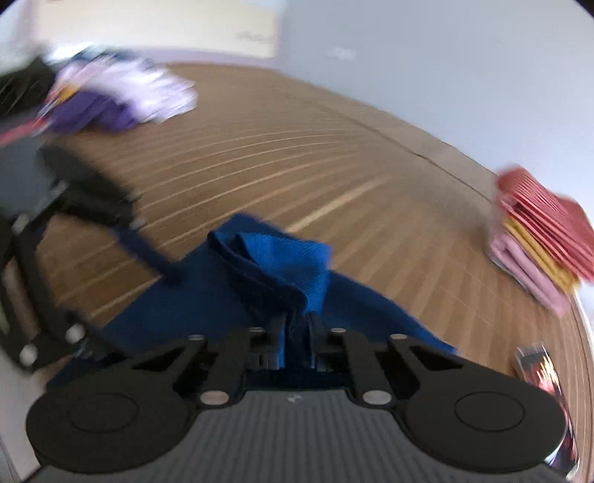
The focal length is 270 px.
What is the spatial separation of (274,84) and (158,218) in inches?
45.81

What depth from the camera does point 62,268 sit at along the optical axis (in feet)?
0.539

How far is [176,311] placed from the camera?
15.6 centimetres

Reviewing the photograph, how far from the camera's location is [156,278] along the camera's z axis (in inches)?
7.32

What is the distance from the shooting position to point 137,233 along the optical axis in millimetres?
163

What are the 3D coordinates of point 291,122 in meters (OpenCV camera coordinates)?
(-0.008, -0.289, 0.584)

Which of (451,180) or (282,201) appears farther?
(451,180)

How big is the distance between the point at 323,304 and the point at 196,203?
0.549 feet

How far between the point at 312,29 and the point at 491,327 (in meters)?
2.186

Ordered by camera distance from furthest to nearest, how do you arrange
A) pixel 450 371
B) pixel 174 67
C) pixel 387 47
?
pixel 387 47 → pixel 174 67 → pixel 450 371

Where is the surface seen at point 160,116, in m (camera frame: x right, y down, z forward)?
(-0.244, -0.242, 0.418)

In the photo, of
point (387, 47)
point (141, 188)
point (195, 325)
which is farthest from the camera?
point (387, 47)

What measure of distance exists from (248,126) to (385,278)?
0.396 meters

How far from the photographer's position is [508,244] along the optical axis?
30.2cm

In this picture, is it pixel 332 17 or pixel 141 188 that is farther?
pixel 332 17

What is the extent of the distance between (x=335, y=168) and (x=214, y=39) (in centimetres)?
165.2

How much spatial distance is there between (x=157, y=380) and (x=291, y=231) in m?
0.216

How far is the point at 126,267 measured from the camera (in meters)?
0.186

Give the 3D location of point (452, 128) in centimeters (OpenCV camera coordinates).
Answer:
(95.1, -73.0, 134.8)

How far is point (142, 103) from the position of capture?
0.379 metres

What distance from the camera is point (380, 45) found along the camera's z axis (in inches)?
54.16

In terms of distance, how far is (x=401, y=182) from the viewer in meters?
0.466

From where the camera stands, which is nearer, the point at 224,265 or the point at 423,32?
the point at 224,265
